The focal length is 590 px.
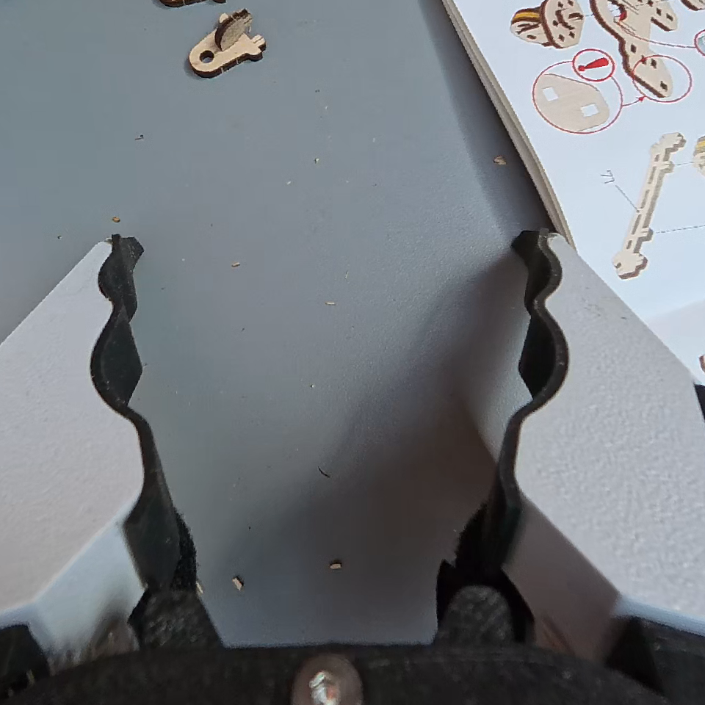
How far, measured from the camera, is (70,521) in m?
0.070

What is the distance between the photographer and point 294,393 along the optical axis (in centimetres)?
14.3

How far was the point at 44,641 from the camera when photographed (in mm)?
65

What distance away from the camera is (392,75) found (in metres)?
0.157

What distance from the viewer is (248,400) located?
14.3 cm

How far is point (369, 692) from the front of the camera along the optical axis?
54 mm

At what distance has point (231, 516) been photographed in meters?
0.139

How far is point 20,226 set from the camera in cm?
14.8
